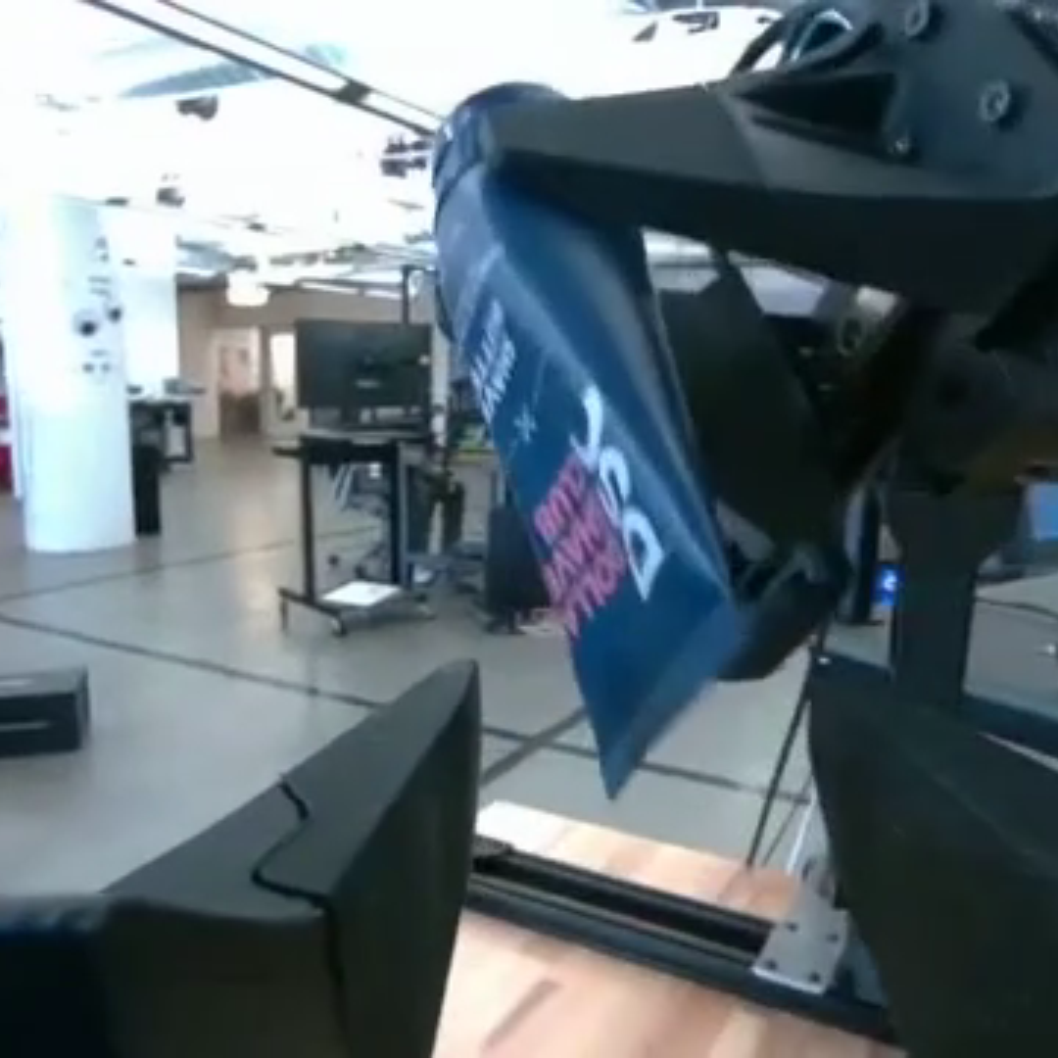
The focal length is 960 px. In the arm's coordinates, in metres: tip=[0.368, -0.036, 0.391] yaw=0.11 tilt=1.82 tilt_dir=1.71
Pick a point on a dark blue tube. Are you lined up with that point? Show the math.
Dark blue tube: at (548, 304)
Spot straight below the gripper: (648, 703)
Error right in the picture ≈ -0.017 m
Error up in the picture ≈ 0.020 m
Picture right, in the arm's axes = (cos(yaw), sin(yaw)) = (cos(0.11), sin(0.11)) = (0.994, 0.110)
Picture up, in the arm's axes = (-sin(yaw), cos(yaw)) = (-0.110, 0.994)
Move = error right * picture right + error up * picture up = -0.017 * (0.994, 0.110) + 0.020 * (-0.110, 0.994) = (-0.019, 0.018) m
Target = tip + move = (0.368, -0.036) + (-0.019, 0.018) = (0.349, -0.018) m
Length of the move = sqrt((-0.019)^2 + 0.018^2) = 0.026 m
Lined up (within 0.02 m)? 0.026 >= 0.02, so no
